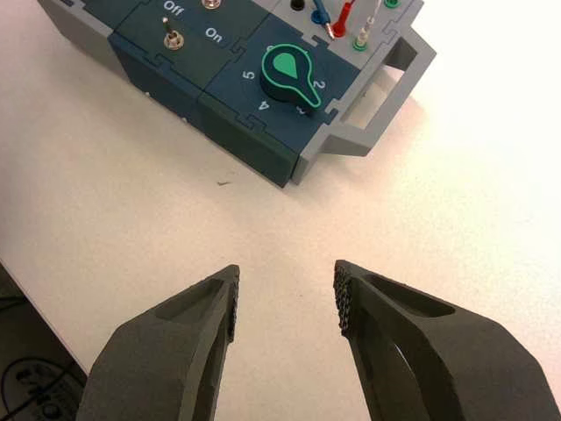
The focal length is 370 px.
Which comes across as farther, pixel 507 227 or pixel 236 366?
pixel 507 227

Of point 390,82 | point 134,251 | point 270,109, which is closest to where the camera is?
point 270,109

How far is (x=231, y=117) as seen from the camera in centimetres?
31.4

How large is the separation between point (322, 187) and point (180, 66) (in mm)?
180

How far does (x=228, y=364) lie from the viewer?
343 millimetres

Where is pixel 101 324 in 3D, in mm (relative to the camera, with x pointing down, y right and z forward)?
(108, -169, 342)

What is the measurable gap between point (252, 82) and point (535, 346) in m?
0.364

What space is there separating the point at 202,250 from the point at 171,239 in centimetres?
3.3

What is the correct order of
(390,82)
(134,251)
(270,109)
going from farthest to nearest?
(390,82) > (134,251) > (270,109)

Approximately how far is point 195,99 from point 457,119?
0.287 meters

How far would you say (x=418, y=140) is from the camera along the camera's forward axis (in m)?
0.413

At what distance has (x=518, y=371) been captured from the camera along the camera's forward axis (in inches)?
2.48

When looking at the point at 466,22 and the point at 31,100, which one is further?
the point at 466,22

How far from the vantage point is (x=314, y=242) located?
0.377m

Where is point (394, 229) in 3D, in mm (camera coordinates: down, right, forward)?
(19, 116, 387)

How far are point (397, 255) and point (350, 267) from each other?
27.9 centimetres

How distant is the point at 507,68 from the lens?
0.438 metres

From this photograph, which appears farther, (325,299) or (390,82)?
(390,82)

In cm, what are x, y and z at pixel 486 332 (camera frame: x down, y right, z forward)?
(2.3, 3.8, 7.1)

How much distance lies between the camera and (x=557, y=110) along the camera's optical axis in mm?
430

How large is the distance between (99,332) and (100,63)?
28.1 cm

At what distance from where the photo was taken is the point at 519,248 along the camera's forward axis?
1.280 ft

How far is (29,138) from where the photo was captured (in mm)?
375
